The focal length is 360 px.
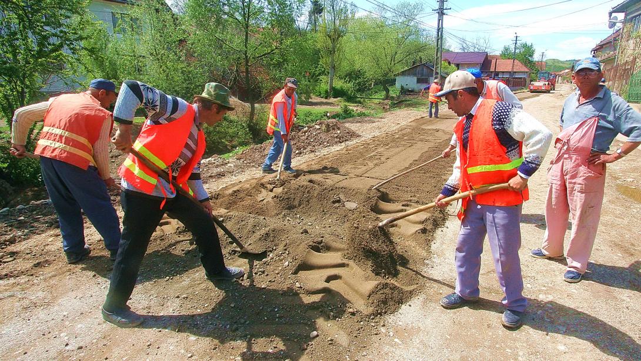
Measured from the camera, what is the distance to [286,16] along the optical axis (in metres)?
11.7

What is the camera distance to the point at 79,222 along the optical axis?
3684 mm

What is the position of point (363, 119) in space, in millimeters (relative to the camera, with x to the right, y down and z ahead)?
(1934, -2748, 16234)

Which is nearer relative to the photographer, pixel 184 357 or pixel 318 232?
pixel 184 357

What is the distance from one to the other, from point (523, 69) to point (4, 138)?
221 ft

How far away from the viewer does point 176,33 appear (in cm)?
1188

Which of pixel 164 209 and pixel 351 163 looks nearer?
pixel 164 209

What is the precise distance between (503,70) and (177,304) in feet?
218

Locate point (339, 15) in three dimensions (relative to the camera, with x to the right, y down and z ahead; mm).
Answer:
(1478, -13181, 28547)

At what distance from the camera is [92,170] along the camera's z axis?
3.58 m

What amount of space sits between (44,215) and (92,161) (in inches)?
86.8

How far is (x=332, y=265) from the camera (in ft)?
11.4

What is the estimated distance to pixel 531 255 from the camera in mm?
3891

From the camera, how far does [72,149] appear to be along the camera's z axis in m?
3.38

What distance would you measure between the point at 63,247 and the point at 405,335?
3486mm

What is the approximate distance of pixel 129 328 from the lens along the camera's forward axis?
9.15 feet

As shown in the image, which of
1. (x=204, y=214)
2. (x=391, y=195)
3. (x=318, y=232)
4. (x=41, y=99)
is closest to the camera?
(x=204, y=214)

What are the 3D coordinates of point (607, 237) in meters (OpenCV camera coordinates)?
(3.47, 0.68, 4.33)

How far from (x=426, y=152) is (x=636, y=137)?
5.69m

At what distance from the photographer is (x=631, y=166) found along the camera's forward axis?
7.62 meters

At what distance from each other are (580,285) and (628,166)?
613 cm

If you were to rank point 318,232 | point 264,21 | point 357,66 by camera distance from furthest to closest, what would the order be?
point 357,66
point 264,21
point 318,232

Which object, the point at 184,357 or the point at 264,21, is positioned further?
the point at 264,21
